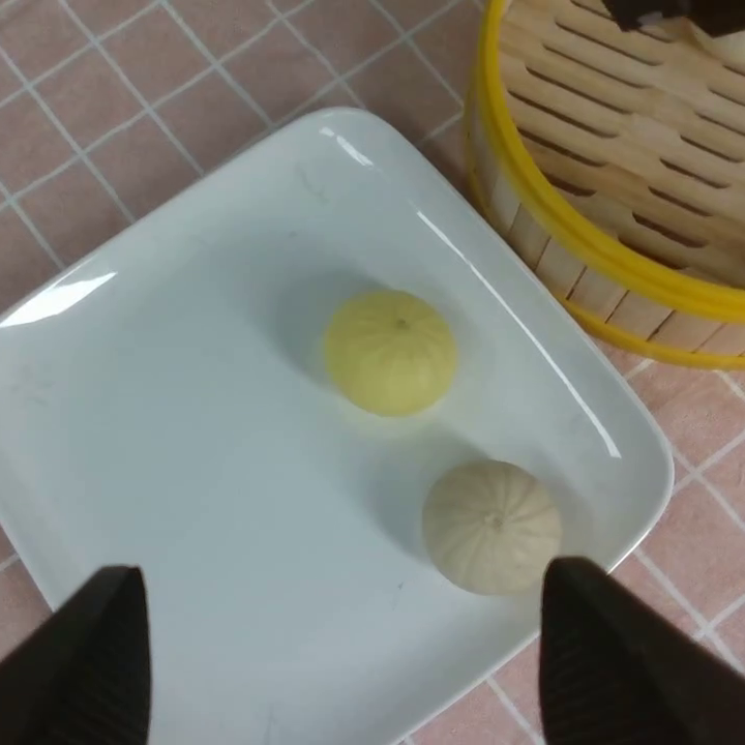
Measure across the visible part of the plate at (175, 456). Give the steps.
Real span ≈ 24.9 cm
Edge pixels: (138, 223), (476, 682)
Span in pixels = √((476 − 138)² + (682 − 223)²) = 570 px
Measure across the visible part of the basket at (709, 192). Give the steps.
Real span ≈ 14.6 cm
Edge pixels: (705, 55), (705, 366)
Span in pixels = 366 − 55 = 311 px
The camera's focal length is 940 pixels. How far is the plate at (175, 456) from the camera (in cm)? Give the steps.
Distance = focal length × real span / span in pixels = 940 × 24.9 / 570 = 41.1 cm
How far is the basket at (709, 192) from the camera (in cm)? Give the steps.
Distance = focal length × real span / span in pixels = 940 × 14.6 / 311 = 44.1 cm
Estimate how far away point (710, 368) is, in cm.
41.1
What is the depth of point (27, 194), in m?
0.46
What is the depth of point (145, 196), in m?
0.46
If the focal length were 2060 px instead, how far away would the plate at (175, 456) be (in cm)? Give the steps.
Distance = focal length × real span / span in pixels = 2060 × 24.9 / 570 = 90.0 cm
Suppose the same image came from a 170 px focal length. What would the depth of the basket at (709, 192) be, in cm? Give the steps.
Distance = focal length × real span / span in pixels = 170 × 14.6 / 311 = 8.0 cm
